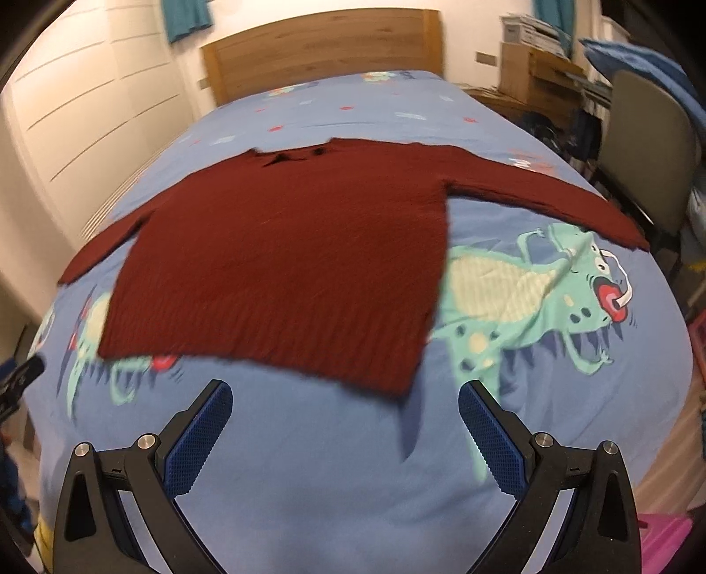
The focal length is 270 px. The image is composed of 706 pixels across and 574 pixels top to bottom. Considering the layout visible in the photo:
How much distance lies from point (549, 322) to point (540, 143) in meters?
0.604

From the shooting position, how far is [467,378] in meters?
0.202

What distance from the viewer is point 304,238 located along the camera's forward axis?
303 millimetres

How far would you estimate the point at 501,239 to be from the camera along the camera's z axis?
0.926ft

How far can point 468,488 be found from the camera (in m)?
0.151

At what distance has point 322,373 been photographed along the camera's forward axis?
21.7 centimetres

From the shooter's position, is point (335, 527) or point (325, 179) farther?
point (325, 179)

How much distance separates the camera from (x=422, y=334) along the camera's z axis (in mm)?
223

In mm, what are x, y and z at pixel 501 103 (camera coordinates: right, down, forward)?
(893, -1145, 1109)

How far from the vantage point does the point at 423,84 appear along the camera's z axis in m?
0.964

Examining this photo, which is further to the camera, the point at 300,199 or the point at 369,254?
the point at 300,199

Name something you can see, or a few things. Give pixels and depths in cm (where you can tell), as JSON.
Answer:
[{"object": "sweater", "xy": [287, 264], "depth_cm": 28.4}, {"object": "grey chair", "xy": [649, 146]}]

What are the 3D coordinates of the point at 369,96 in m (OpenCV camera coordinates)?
(0.082, -0.751, 0.807)

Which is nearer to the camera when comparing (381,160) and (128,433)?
(128,433)

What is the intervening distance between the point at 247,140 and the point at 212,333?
605 millimetres

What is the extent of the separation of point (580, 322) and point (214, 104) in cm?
216.3

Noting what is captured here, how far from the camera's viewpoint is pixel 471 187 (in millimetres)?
332

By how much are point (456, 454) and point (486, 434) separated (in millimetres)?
115
